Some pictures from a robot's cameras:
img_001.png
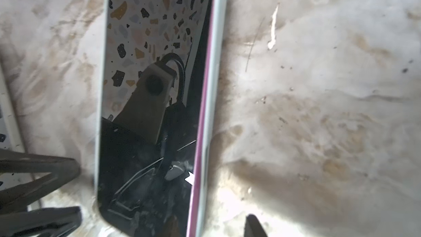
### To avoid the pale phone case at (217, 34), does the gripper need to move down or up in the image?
Down

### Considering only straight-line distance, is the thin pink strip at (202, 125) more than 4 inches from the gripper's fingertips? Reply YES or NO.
NO

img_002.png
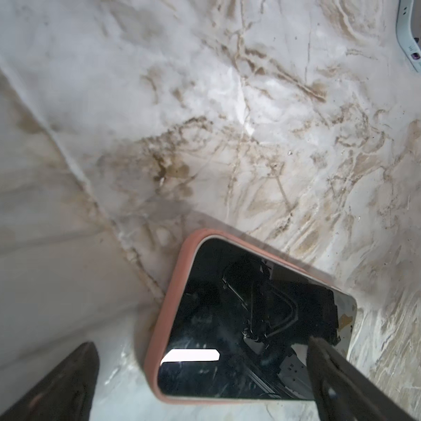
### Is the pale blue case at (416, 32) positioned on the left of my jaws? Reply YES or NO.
NO

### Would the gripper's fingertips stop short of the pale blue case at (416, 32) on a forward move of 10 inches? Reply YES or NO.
NO

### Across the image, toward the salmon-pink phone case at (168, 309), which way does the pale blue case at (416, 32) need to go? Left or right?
Left

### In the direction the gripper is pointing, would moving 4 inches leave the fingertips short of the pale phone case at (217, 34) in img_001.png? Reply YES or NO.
NO

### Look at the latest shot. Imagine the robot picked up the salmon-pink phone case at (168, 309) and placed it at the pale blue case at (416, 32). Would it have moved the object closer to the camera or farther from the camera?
Farther

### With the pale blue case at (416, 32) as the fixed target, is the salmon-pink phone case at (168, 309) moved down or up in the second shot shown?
Up

